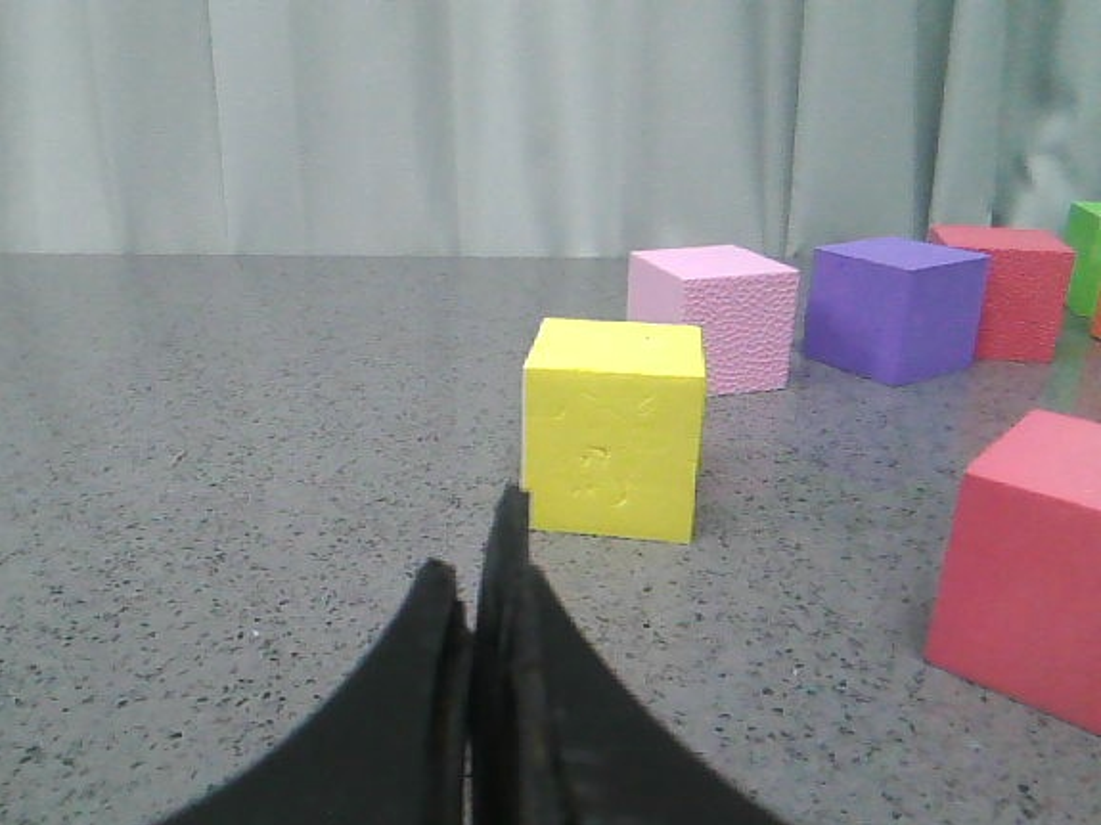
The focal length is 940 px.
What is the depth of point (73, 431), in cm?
42.4
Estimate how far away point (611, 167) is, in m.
0.740
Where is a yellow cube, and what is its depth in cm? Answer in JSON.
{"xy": [617, 431], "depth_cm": 31.7}
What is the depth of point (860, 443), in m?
0.407
